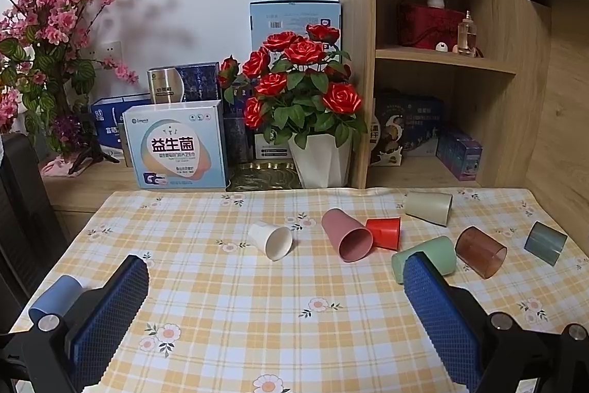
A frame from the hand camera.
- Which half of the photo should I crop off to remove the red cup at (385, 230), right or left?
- right
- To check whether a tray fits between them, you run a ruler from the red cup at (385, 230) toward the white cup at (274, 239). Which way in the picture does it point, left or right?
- left
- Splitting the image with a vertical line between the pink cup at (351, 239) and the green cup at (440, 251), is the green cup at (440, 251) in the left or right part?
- right
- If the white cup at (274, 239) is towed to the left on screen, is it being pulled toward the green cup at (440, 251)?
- no
